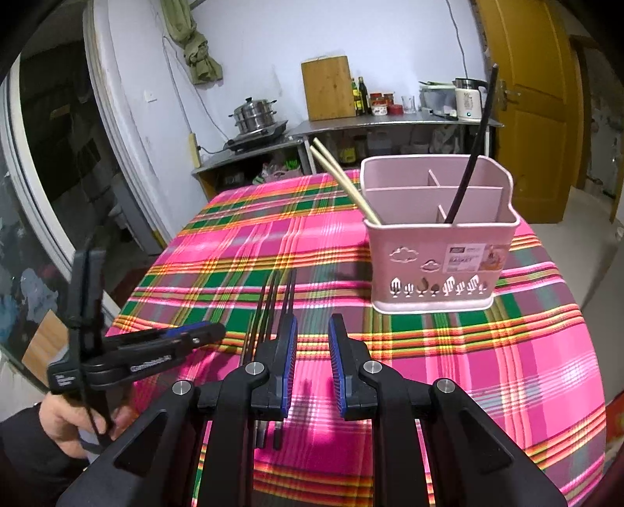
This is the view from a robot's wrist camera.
**Question:** Is pixel (454,264) nearer the camera than pixel (497,139), or is it the reverse?
**Answer:** Pixel (454,264)

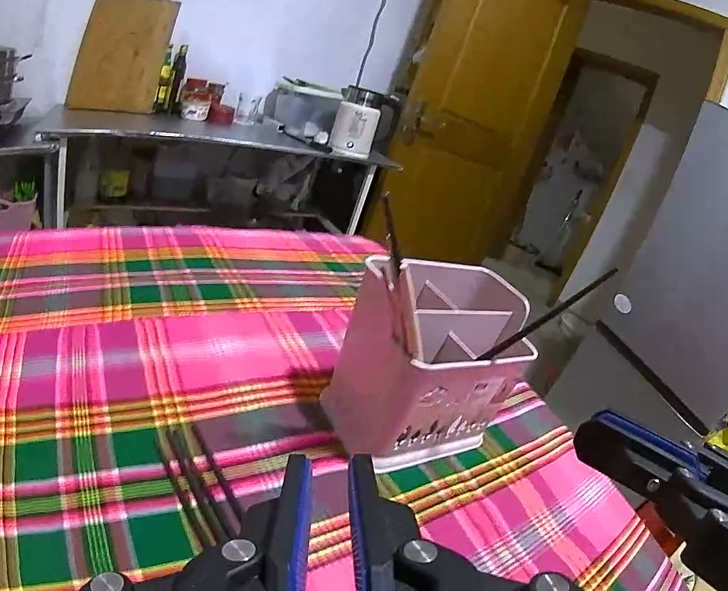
**Question:** Is pixel (131,93) nearer the camera than pixel (650,146), or is it the reverse?
**Answer:** Pixel (131,93)

